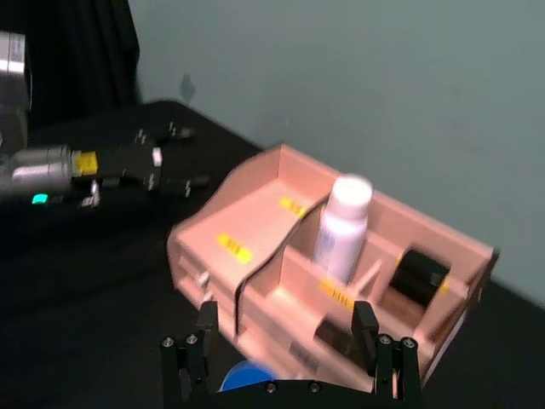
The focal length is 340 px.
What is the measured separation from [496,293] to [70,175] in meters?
0.547

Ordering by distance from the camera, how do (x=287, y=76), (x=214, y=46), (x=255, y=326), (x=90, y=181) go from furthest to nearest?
(x=214, y=46) > (x=287, y=76) > (x=90, y=181) > (x=255, y=326)

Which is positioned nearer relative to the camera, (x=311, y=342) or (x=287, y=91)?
(x=311, y=342)

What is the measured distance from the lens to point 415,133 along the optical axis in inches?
18.76

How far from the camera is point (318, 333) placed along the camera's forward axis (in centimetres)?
32.0

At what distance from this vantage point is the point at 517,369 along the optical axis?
365 millimetres

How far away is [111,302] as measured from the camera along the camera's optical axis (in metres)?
0.399

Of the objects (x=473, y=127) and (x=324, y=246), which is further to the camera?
(x=473, y=127)

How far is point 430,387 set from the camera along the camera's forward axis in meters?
0.346

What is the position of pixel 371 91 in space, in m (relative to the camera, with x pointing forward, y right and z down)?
(0.498, 0.151, -0.169)

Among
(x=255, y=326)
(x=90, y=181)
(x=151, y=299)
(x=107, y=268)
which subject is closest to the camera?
(x=255, y=326)

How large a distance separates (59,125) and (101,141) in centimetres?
13.2

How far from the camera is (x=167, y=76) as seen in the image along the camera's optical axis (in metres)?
0.888

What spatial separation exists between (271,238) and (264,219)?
3.3 cm

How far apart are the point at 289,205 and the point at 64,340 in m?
0.297

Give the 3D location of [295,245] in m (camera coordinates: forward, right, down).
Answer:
(0.359, 0.027, 0.044)

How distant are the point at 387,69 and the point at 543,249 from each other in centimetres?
31.0

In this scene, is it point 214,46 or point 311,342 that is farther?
point 214,46

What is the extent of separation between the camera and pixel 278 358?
0.345m

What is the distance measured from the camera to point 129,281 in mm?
424

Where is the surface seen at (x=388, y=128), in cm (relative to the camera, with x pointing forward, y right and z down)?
(50.3, 17.8, -11.5)

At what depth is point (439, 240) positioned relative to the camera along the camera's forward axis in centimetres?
34.0

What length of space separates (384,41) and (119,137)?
1.828 feet
